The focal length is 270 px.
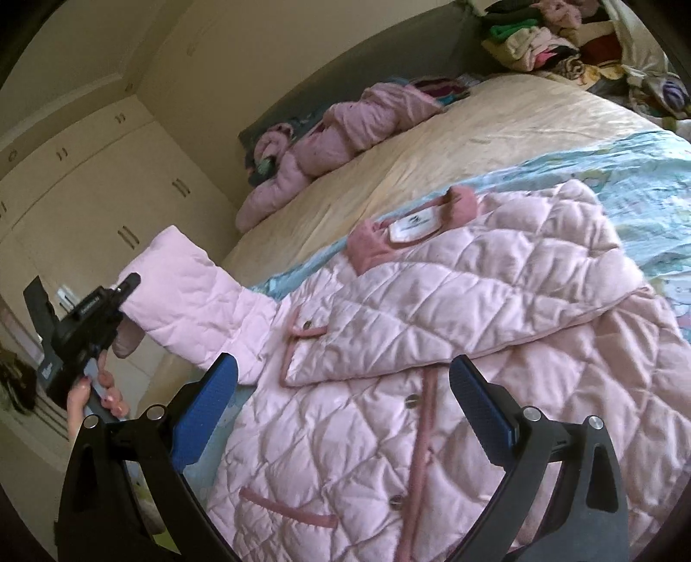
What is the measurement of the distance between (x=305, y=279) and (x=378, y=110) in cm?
96.4

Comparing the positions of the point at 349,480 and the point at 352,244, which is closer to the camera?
the point at 349,480

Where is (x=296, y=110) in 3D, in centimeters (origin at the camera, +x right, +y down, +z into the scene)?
(-36.1, -133.6, 170.9)

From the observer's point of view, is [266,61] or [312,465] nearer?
[312,465]

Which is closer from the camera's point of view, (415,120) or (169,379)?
(169,379)

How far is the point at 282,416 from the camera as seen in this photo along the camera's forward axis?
30.0 cm

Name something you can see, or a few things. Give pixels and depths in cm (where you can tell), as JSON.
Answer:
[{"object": "pink quilted coat", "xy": [432, 346], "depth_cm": 23.5}, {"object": "cream bedspread", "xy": [432, 147], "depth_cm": 73.4}, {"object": "pale blue patterned sheet", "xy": [639, 173]}]

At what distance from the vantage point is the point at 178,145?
222.0 centimetres

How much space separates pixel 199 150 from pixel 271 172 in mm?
1547

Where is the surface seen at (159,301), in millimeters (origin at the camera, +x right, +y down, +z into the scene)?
(-236, 22, 282)

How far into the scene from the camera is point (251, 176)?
1.575 meters

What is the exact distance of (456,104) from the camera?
3.150 feet

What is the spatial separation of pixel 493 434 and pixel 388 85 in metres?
1.342

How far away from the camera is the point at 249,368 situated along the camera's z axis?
398 mm

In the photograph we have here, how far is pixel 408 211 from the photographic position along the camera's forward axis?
486mm

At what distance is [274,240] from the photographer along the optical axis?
1088 millimetres

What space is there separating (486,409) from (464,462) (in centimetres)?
12.8

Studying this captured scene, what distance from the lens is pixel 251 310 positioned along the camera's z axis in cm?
45.1
